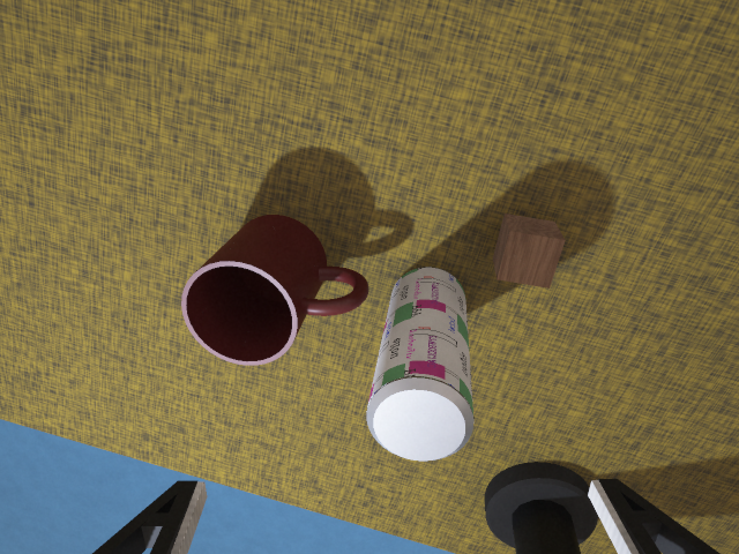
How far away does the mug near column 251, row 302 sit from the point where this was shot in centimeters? Approximately 36.7 centimeters
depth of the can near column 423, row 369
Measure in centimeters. Approximately 24.3 centimeters
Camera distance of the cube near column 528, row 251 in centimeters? Approximately 30.5 centimeters
